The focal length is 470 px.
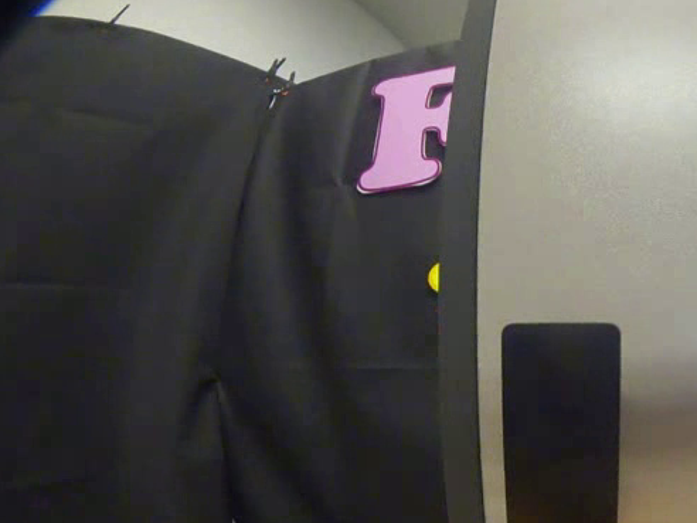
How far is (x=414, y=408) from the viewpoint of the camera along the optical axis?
0.639 m

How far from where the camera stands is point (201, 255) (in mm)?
964

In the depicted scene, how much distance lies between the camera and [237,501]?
80.5 centimetres

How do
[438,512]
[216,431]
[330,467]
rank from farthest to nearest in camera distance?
[216,431]
[330,467]
[438,512]

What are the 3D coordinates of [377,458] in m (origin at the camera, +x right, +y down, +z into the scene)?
(0.026, 0.342, 0.649)

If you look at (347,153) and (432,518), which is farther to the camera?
(347,153)

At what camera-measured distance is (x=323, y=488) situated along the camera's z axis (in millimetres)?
701

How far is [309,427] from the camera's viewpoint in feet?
2.430

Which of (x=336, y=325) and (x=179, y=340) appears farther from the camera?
(x=179, y=340)

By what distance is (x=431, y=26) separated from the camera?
191.5 centimetres

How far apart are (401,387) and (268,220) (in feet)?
1.541

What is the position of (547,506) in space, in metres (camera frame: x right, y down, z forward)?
(0.045, 0.069, 0.088)

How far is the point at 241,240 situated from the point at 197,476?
549mm

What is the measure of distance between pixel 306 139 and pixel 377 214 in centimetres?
29.1

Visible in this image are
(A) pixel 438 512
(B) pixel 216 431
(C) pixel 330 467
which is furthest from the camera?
(B) pixel 216 431

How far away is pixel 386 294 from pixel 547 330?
633 millimetres

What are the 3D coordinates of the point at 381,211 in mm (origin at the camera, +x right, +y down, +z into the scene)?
(53, -95, 783)

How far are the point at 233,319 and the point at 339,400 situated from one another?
1.026 feet

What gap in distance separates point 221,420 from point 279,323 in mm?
257

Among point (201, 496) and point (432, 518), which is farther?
point (201, 496)

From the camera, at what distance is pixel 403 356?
0.677 m

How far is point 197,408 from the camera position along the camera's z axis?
34.63 inches

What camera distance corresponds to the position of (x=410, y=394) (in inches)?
25.58
